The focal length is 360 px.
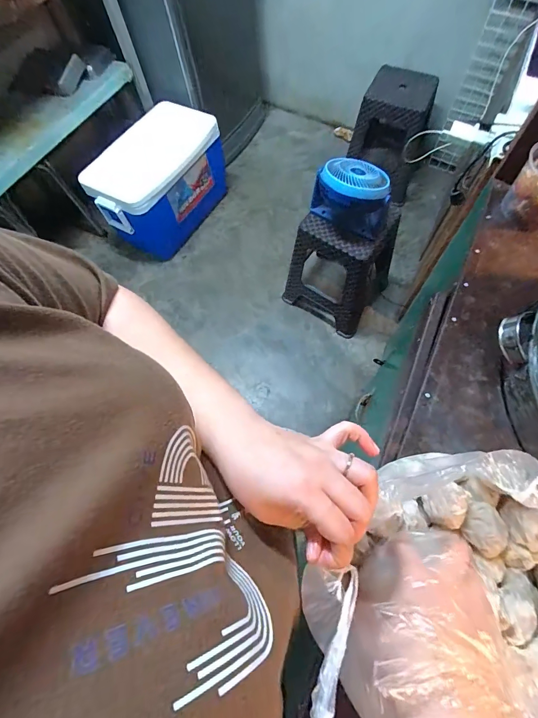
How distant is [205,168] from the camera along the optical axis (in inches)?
66.53

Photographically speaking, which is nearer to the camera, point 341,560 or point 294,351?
point 341,560

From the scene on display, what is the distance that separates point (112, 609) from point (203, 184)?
1.874 meters

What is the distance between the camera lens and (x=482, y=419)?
491 mm

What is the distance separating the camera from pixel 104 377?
0.207m

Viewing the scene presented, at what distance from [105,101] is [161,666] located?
77.63 inches

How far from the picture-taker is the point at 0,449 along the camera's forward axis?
15.9 cm

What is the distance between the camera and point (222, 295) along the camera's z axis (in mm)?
1683

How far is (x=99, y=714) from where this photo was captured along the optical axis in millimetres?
147

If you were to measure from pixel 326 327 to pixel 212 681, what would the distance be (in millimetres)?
1456

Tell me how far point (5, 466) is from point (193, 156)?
68.18 inches

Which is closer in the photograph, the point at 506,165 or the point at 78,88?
the point at 506,165

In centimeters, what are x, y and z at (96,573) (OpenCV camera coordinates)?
(-7.8, 9.5, 17.4)

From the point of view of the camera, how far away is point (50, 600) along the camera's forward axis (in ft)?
0.502

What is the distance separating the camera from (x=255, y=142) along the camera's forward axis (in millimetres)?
2104

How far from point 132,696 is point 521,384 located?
501 mm

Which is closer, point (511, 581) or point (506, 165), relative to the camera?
point (511, 581)

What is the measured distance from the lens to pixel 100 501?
17.6cm

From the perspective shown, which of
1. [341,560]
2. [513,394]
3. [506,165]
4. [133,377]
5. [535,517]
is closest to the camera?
[133,377]

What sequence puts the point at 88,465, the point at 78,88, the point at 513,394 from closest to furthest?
the point at 88,465
the point at 513,394
the point at 78,88

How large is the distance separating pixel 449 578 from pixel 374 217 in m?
1.033

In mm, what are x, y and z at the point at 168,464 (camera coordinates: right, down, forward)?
(-59, 60, 220)

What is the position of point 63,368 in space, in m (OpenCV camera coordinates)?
(-0.108, 0.003, 0.193)
